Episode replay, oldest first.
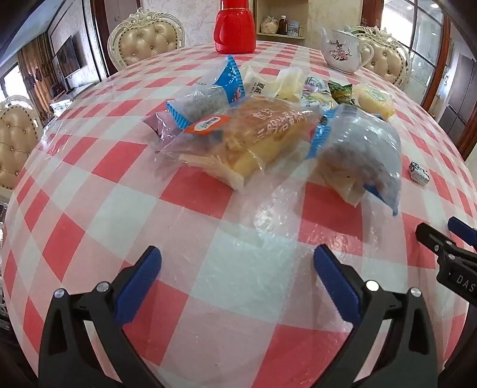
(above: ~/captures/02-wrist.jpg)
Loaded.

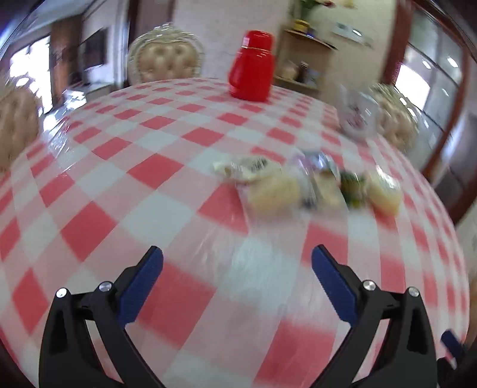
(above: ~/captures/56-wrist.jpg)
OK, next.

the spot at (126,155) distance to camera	22.8 cm
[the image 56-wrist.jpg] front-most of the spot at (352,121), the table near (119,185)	The table near (119,185)
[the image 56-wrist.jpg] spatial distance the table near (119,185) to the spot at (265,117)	35.3 cm
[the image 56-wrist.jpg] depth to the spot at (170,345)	9.0 cm
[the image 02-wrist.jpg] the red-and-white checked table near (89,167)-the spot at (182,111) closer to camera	The spot at (182,111)
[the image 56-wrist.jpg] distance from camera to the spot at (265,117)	41.1 cm
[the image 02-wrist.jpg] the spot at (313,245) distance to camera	11.7 cm
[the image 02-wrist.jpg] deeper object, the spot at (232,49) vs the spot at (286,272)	The spot at (232,49)
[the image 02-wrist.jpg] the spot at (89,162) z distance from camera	17.3 cm
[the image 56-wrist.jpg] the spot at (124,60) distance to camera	155.4 cm
